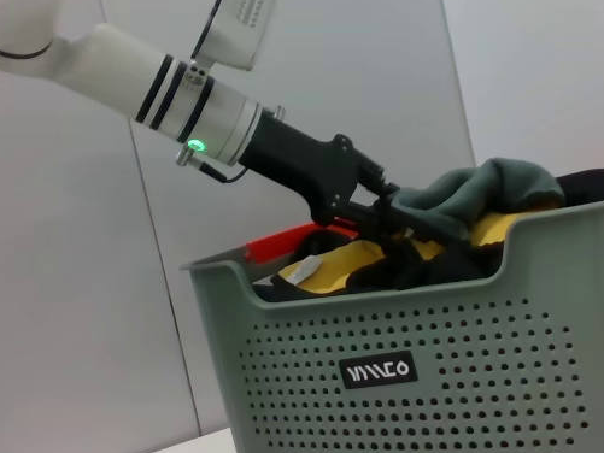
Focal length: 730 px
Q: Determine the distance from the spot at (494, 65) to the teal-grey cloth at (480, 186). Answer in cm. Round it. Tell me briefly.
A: Approximately 31 centimeters.
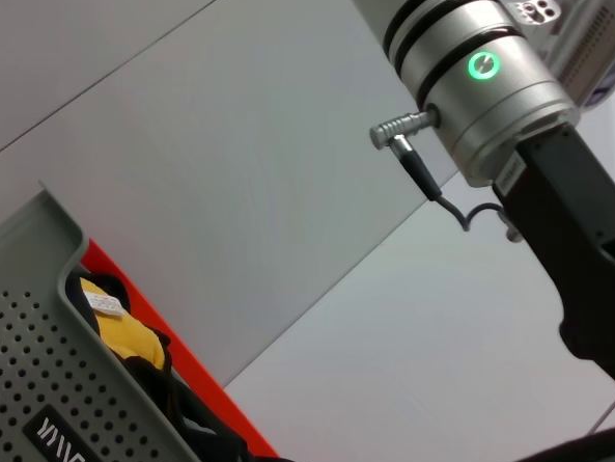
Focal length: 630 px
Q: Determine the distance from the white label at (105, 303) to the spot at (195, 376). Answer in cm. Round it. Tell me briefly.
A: Approximately 20 centimeters.
